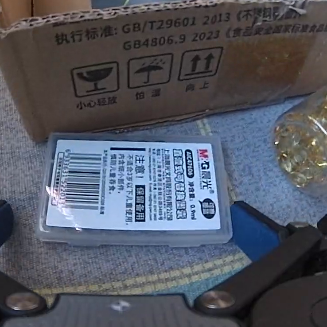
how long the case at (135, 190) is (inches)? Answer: roughly 3.4 in
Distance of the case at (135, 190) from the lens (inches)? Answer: roughly 5.8 in
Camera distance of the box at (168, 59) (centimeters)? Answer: roughly 13.8 cm
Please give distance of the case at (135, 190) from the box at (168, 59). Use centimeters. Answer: roughly 6.0 cm
